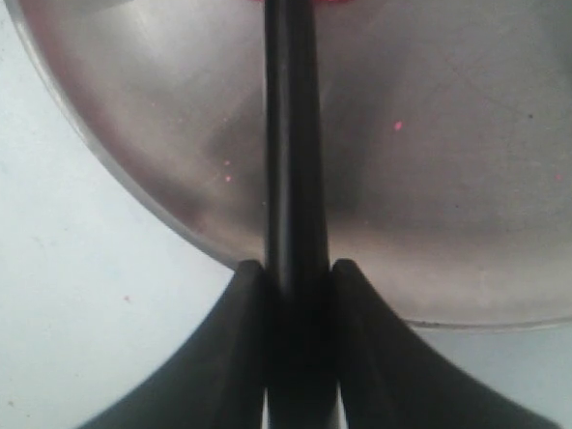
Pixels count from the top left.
If I'm looking through this camera, how far away is pixel (528, 322)? (in centimetres) Reply in plain English.
Roughly 13.2 cm.
What depth would a depth sensor at the camera report for pixel (522, 178)? (in centimetres) Reply in plain English.
I'd estimate 13.7 cm.
Is the distance from the camera to pixel (375, 175) greater than the distance to pixel (270, 213)?
yes
Guess how far pixel (354, 57) is from the lens. (in centimetres) Reply in plain English.
Roughly 13.6 cm from the viewpoint.
What depth does the camera see pixel (137, 44) at? (in centimetres) Reply in plain English.
Close to 13.8 cm.
Need depth of pixel (31, 27) from the camera. (in centimetres) Reply in plain English.
13.2 cm.
